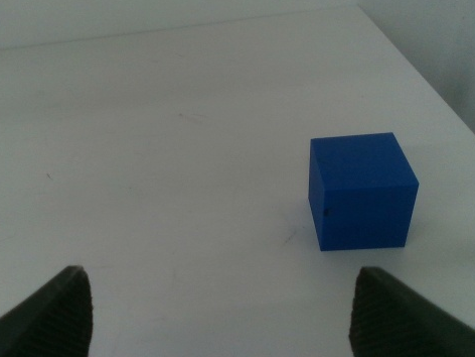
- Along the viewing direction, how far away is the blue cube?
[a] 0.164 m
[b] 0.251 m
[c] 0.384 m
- b
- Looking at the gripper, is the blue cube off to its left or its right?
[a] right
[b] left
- a
